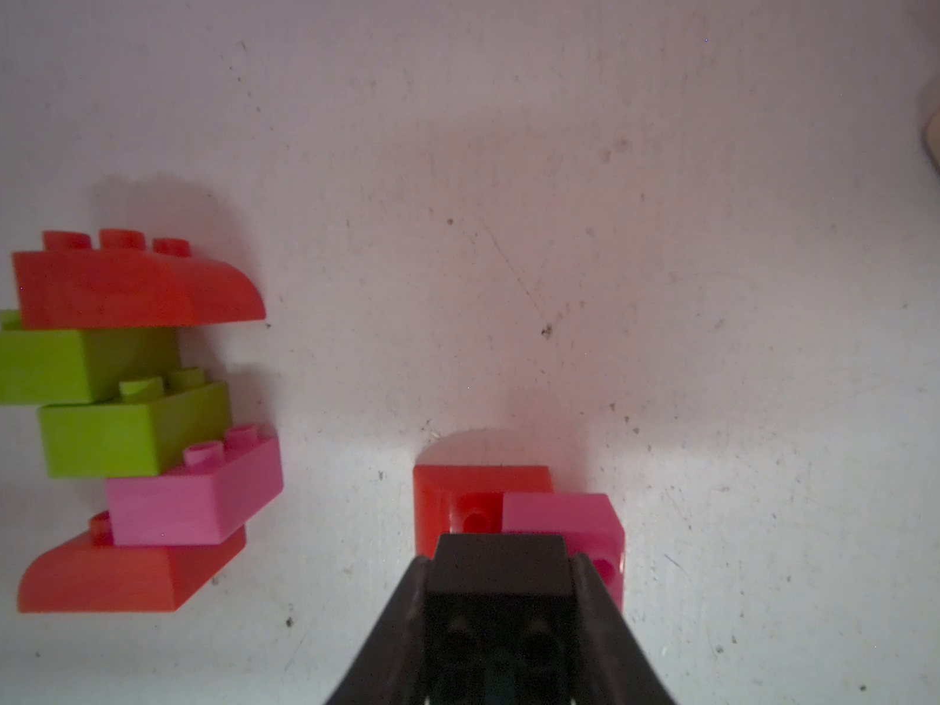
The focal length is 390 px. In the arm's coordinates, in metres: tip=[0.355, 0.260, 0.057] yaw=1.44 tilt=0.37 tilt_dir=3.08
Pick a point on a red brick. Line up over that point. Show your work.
Red brick: pixel (478, 478)
Where the gripper would land: (507, 577)
Offset right in the picture ≈ -0.011 m
Offset up in the picture ≈ 0.009 m
Picture right, in the arm's axes = (cos(yaw), sin(yaw)) = (cos(1.44), sin(1.44)) = (0.130, 0.991)
Picture up, in the arm's axes = (-sin(yaw), cos(yaw)) = (-0.991, 0.130)
Move = offset right × picture right + offset up × picture up = -0.011 × (0.130, 0.991) + 0.009 × (-0.991, 0.130) = (-0.010, -0.010) m
New position = tip + move = (0.355, 0.260) + (-0.010, -0.010) = (0.345, 0.250) m
Distance to move = √((-0.010)² + (-0.010)²) = 0.014 m
Lined up to begin with (within 0.02 m)? 0.014 < 0.02, so yes
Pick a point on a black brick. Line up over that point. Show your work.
Black brick: pixel (500, 587)
Where the gripper would land: (507, 577)
Offset right in the picture ≈ -0.001 m
Offset up in the picture ≈ 0.010 m (as if seen from straight overhead; perspective puts the point's pixel below the landing spot)
Picture right, in the arm's axes = (cos(yaw), sin(yaw)) = (cos(1.44), sin(1.44)) = (0.130, 0.991)
Picture up, in the arm's axes = (-sin(yaw), cos(yaw)) = (-0.991, 0.130)
Move = offset right × picture right + offset up × picture up = -0.001 × (0.130, 0.991) + 0.010 × (-0.991, 0.130) = (-0.010, 0.000) m
New position = tip + move = (0.355, 0.260) + (-0.010, 0.000) = (0.345, 0.260) m
Distance to move = √((-0.010)² + 0.000²) = 0.010 m
Lined up to begin with (within 0.02 m)? 0.010 < 0.02, so yes
